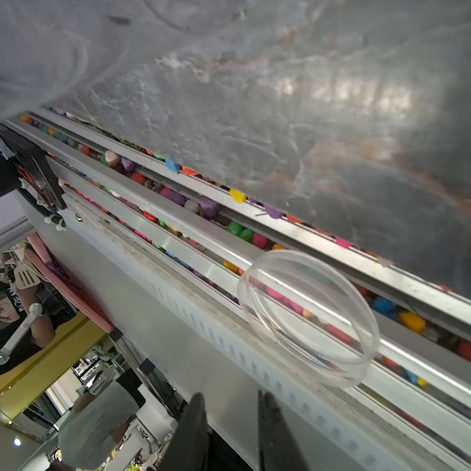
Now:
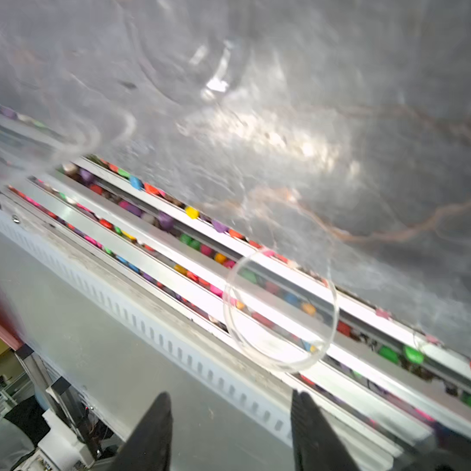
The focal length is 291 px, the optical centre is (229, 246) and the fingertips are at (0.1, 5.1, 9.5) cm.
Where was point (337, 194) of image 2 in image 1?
out of view
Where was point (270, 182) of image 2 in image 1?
[342, 132]
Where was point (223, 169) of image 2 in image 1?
[263, 123]
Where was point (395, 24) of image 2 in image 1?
out of view
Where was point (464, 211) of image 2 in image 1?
out of view
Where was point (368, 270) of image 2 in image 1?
out of view
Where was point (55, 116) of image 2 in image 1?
[82, 102]
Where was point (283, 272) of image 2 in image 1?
[373, 271]
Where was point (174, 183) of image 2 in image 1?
[204, 158]
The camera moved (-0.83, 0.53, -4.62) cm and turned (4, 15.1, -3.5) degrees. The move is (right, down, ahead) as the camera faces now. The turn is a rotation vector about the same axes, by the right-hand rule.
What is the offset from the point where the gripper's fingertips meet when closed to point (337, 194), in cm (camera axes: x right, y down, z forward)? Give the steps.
Same point in image 1: out of view, so can't triangulate
Depth by eye ≈ 11.4 cm
Right of the camera = (x - centre x) · depth / focal length = (337 - 229) · 11.4 / 291 = 4.2 cm
Down from the camera = (y - centre y) · depth / focal length = (194 - 246) · 11.4 / 291 = -2.0 cm
From the fingertips = (right, down, depth) - fingertips = (4.2, -2.0, 11.4) - (0.1, 5.1, 9.5) = (4.1, -7.1, 1.9) cm
If I closed now, would that point be between the fingertips? no
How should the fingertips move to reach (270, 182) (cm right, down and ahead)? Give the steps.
Same point in image 1: (342, 132)
Lens distortion: small
Corrected for the turn = (342, 132) rotated by (-4, -15.1, 3.5) degrees = (264, 166)
Shift in y = 166 - 182 = -16 px
Pixels from centre = 166 - 246 = -80 px
Depth = (focal length · move down - pixels from centre · move ahead) / shift = (291 · 0.53 - (-80) · (-4.62)) / (-16) = (154.23 - 369.6) / (-16) = -215.37 / (-16) = 13.5 cm
Right of the camera ≈ 1.9 cm
Down from the camera ≈ -2.8 cm
From the fingertips = (right, down, depth) - fingertips = (1.9, -2.8, 13.5) - (0.1, 5.1, 9.5) = (1.8, -7.9, 4.0) cm
If I closed now, would that point be between the fingertips? no
